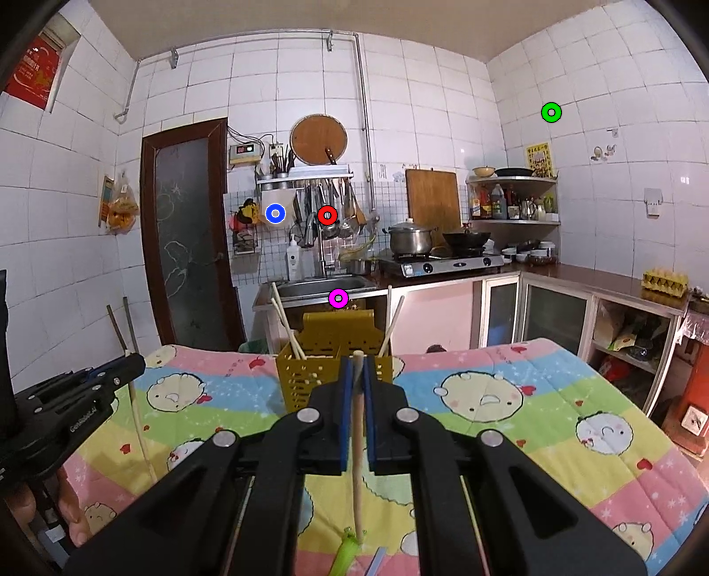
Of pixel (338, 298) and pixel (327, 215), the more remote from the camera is pixel (327, 215).
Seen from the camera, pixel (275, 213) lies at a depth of 1.44 metres.
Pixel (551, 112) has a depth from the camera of 1.34 metres.
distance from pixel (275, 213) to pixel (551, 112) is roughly 2.16 metres
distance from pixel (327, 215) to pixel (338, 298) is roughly 0.64 metres
